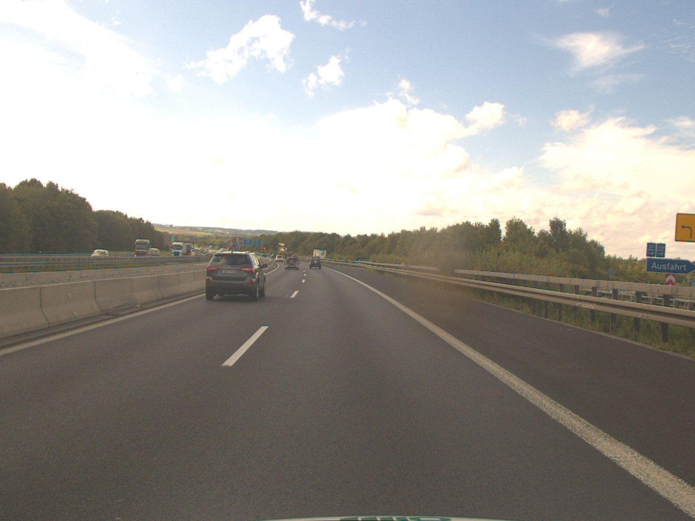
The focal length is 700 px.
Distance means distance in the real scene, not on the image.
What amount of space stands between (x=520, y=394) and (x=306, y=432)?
2.96 meters

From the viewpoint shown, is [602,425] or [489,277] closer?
[602,425]

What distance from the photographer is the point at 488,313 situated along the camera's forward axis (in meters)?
20.7

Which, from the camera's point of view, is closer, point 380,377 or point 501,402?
point 501,402

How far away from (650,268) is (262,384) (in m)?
43.7

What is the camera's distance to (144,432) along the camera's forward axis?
627 centimetres

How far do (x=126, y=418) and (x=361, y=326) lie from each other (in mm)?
9756

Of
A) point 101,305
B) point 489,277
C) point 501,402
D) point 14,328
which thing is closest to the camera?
point 501,402

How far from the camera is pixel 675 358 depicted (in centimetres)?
1148

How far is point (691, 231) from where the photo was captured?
6445 centimetres

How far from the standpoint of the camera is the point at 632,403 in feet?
25.6

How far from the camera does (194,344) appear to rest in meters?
12.6

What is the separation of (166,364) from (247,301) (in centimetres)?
1449

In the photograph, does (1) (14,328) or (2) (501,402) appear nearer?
(2) (501,402)

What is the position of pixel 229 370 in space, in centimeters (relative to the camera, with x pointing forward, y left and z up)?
(973, 163, -146)

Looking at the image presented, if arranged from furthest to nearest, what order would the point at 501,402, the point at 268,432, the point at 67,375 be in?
the point at 67,375 > the point at 501,402 > the point at 268,432

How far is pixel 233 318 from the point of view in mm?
18144

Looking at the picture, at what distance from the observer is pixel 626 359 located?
11.3 meters

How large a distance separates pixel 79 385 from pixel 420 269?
44387 mm

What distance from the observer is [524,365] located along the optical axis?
1046 centimetres

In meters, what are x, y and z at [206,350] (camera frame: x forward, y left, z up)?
(11.92, 2.40, -1.45)

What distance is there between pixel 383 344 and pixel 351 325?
3.56m

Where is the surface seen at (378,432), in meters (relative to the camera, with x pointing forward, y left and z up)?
(6.37, -0.28, -1.49)
